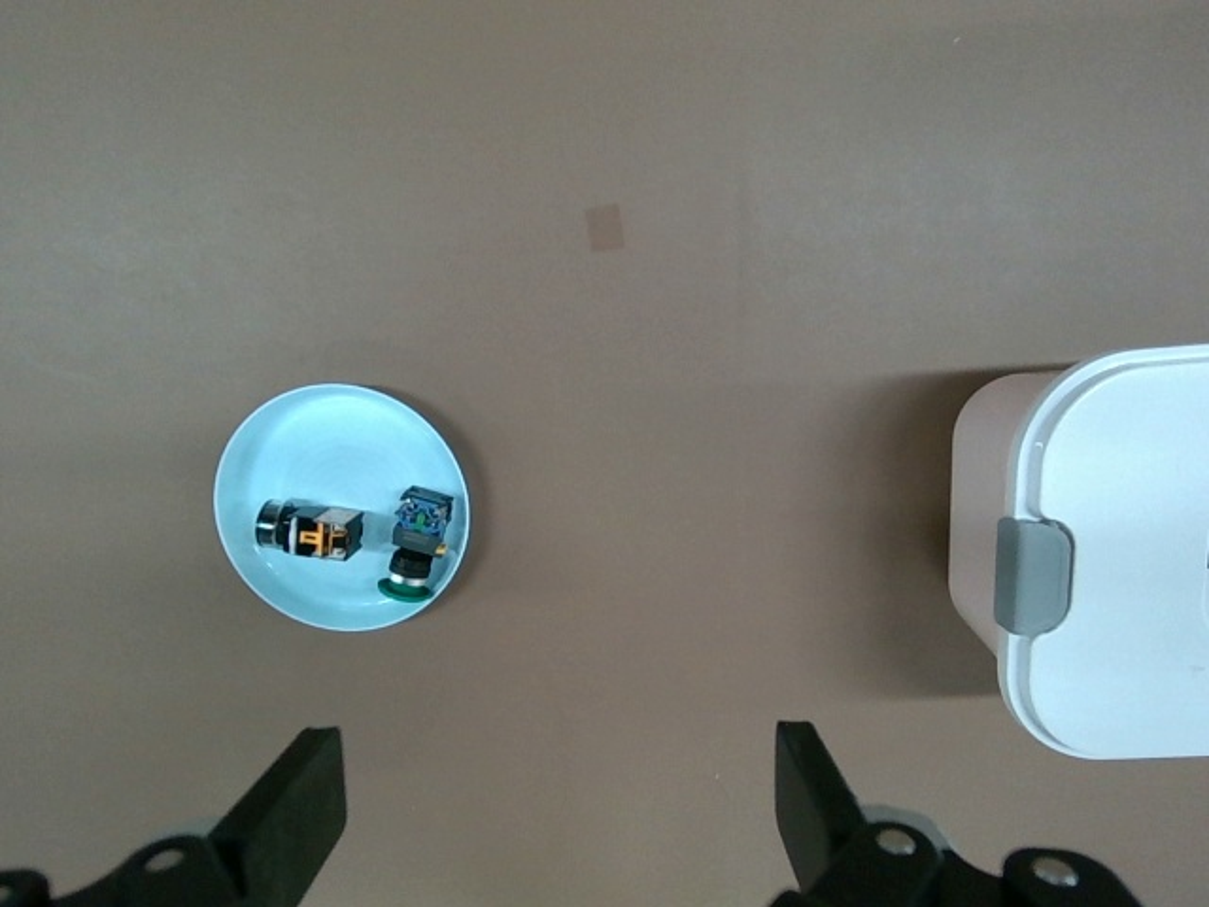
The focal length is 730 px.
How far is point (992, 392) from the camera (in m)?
0.477
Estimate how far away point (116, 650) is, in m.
0.571
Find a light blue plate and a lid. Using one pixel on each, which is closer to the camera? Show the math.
Light blue plate: pixel (342, 444), depth ≈ 53.5 cm
Lid: pixel (1102, 565), depth ≈ 39.3 cm
Compare the depths: 39.3 < 53.5
Closer: lid
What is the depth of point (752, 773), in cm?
59.0
